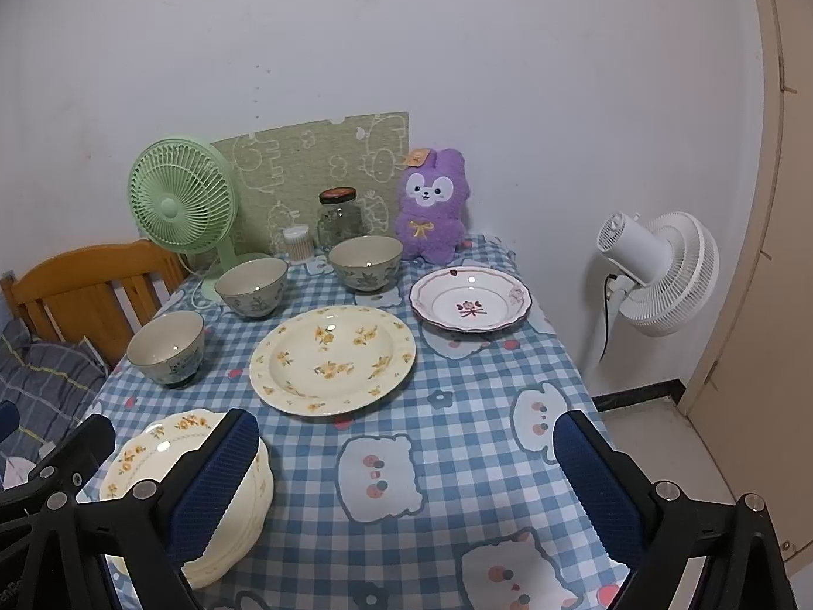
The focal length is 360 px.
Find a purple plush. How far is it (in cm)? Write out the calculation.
Position in the image: (435, 189)
Edge pixels: (400, 200), (461, 208)
Size in pixels = sqrt((461 - 400)^2 + (208 - 200)^2) = 62 px
Physical size ≈ 11.6 cm
Depth = focal length * physical size / size in pixels = 360 * 11.6 / 62 = 67.4 cm
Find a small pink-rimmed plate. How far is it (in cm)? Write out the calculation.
Position in the image: (465, 298)
Edge pixels: (410, 299), (531, 299)
Size in pixels = 531 - 410 = 121 px
Physical size ≈ 17.6 cm
Depth = focal length * physical size / size in pixels = 360 * 17.6 / 121 = 52.4 cm
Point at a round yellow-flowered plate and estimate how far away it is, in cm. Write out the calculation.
Position in the image: (328, 362)
Edge pixels: (251, 382), (413, 338)
Size in pixels = sqrt((413 - 251)^2 + (382 - 338)^2) = 168 px
Physical size ≈ 20.2 cm
Depth = focal length * physical size / size in pixels = 360 * 20.2 / 168 = 43.3 cm
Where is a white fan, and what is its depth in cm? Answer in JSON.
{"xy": [666, 259], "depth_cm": 59.4}
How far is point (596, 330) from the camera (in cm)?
95.0
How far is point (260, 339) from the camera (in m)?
0.52
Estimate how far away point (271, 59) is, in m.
0.54
